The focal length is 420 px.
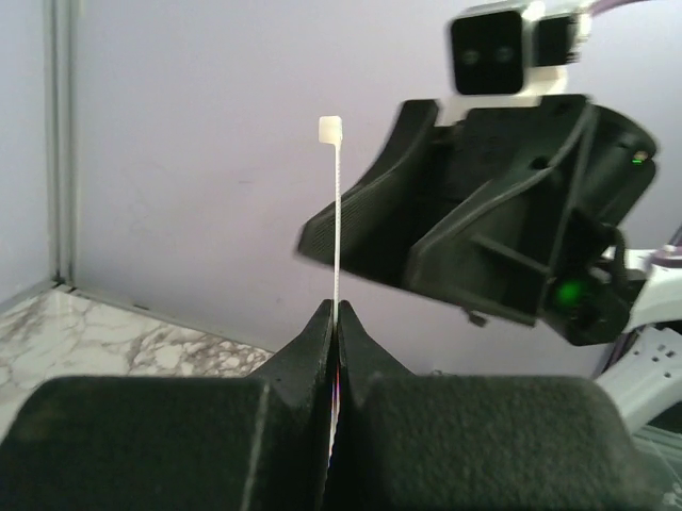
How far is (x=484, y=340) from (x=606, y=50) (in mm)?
486

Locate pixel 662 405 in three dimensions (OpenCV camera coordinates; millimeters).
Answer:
(327, 151, 420)

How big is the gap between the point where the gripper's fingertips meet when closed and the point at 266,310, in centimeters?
65.6

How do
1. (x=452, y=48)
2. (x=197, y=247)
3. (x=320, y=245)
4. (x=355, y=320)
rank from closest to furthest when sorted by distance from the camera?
1. (x=355, y=320)
2. (x=320, y=245)
3. (x=452, y=48)
4. (x=197, y=247)

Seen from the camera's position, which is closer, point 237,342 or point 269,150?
point 269,150

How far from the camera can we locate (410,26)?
1.913 ft

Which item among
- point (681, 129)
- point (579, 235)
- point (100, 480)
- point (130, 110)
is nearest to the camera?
point (100, 480)

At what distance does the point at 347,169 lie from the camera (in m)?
0.671

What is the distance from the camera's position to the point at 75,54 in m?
0.650

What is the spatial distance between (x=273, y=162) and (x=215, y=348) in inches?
12.73

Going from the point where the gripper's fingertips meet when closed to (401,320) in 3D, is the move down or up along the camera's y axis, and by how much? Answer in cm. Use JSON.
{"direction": "down", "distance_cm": 9.9}

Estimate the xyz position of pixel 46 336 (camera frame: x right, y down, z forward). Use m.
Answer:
(-0.443, 0.121, 0.622)

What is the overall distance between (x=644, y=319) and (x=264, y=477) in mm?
399

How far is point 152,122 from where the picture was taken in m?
0.679

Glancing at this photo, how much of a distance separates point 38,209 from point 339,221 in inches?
29.56

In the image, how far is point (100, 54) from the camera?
0.647 meters

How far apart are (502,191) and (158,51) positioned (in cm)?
65.4

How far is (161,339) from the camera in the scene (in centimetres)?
68.0

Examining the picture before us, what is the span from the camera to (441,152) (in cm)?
21.9

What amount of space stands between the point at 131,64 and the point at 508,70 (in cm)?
63.5

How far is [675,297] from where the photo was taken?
342mm

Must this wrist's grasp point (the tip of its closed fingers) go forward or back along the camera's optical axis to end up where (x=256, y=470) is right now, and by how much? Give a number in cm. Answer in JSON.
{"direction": "back", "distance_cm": 11.7}

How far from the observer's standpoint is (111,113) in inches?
26.80

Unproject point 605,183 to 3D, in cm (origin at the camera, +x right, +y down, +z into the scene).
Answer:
(15.2, -4.2, 23.8)

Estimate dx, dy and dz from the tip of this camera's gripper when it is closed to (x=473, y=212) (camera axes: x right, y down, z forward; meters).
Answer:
(0.055, -0.034, 0.004)

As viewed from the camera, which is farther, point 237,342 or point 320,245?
point 237,342

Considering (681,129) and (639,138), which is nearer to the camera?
(639,138)
